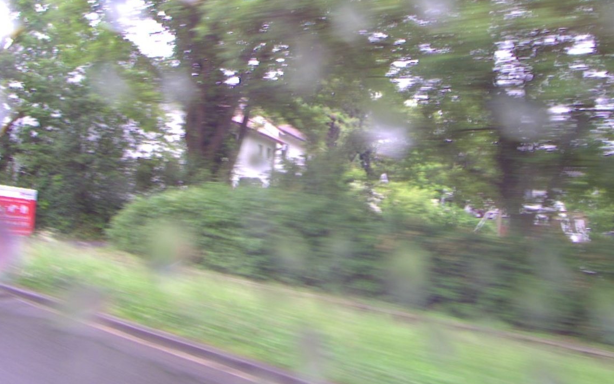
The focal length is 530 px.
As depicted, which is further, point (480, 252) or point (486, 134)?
point (486, 134)

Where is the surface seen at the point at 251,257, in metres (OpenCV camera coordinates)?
(-1.10, 1.27, 10.76)

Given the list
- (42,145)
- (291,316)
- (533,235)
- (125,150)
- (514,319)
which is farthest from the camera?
(125,150)

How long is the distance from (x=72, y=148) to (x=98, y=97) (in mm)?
3477

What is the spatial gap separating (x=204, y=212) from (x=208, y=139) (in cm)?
663

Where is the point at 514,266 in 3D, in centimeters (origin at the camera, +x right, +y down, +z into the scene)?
(334, 114, 834)

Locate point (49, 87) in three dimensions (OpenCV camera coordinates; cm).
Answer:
(-843, -325, 1864)

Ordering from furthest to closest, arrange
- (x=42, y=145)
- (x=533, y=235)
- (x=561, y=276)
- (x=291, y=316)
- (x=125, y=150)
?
(x=125, y=150), (x=42, y=145), (x=533, y=235), (x=561, y=276), (x=291, y=316)

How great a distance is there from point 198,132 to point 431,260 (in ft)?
33.0

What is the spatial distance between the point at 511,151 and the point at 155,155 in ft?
53.3

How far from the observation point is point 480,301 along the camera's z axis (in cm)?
876

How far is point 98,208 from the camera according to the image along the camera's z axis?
2026 cm

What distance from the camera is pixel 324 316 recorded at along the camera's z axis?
6528 mm

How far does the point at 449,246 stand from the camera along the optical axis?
29.0 feet

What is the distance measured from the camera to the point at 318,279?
33.8 ft

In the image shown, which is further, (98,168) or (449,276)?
(98,168)

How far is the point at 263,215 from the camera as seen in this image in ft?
36.3

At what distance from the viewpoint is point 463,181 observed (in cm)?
1525

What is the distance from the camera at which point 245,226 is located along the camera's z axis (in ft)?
36.8

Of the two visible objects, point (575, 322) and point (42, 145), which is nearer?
point (575, 322)

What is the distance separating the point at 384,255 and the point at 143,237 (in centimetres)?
609

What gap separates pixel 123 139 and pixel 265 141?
51.0 feet

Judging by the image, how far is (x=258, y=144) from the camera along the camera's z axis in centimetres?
3592
